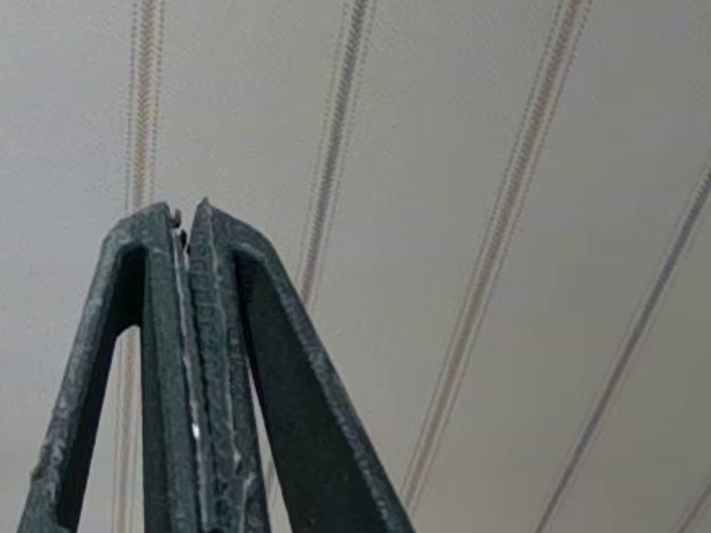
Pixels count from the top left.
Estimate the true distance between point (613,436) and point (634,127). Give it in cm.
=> 29
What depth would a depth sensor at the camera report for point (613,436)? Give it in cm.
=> 91
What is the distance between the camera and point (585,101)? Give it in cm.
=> 71
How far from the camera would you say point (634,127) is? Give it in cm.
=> 73
